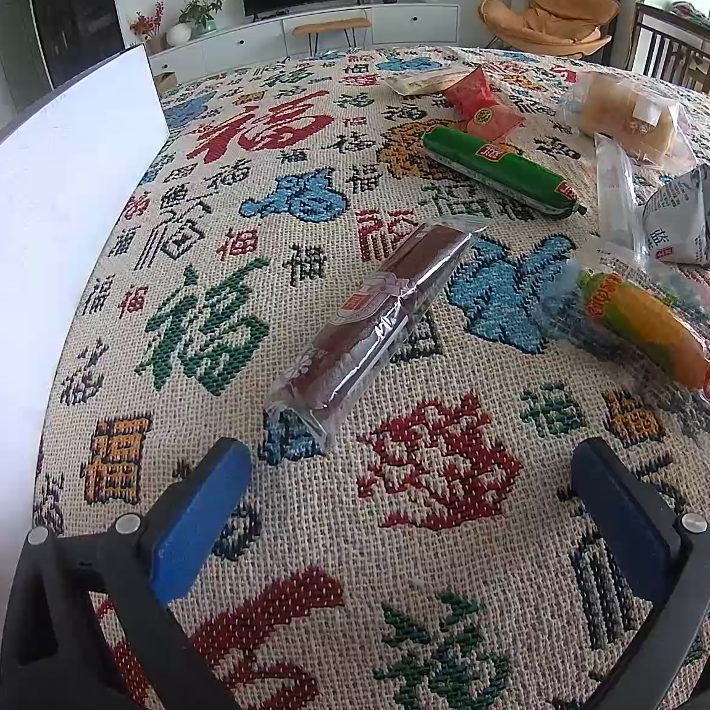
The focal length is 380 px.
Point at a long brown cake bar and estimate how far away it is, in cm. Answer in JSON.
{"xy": [379, 321], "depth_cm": 12.1}
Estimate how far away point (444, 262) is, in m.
0.139
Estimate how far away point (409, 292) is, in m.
0.130
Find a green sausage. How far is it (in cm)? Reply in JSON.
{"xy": [499, 170], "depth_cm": 17.2}
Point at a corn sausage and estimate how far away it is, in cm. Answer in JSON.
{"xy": [647, 328], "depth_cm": 11.3}
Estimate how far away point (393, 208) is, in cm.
17.9
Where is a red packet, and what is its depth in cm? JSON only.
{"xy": [481, 105], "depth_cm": 20.6}
